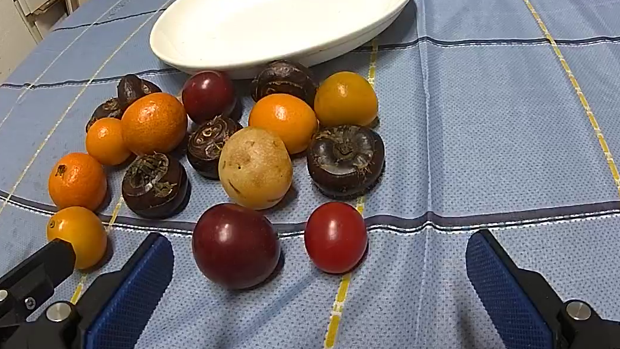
- A curtain drawn sideways across the camera's view hides the dark red tomato at [337, 240] sooner than the dark red round fruit at [235, 245]. Was it drawn from the right or left?
= right
- Viewed from the camera, which direction does the dark red round fruit at [235, 245] move if it trades places with the dark red tomato at [337, 240]: right or left?
= right
